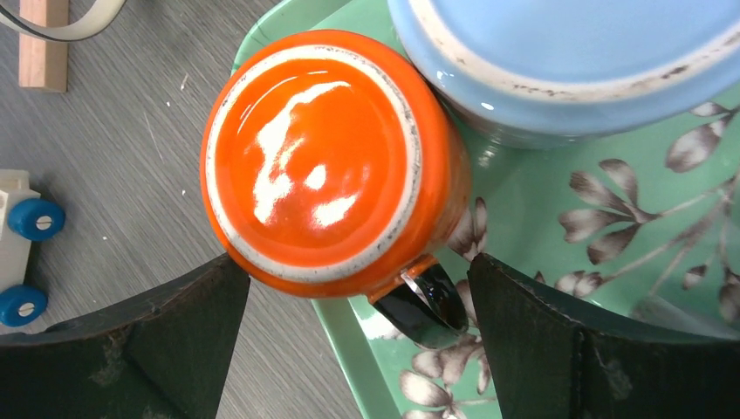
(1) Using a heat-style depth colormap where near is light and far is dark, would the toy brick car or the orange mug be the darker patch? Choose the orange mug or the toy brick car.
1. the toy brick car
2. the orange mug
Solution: 1.
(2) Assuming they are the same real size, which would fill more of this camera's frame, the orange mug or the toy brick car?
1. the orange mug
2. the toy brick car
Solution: 1.
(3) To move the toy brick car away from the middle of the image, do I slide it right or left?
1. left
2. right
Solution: 1.
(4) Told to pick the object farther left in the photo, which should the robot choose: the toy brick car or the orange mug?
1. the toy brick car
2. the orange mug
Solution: 1.
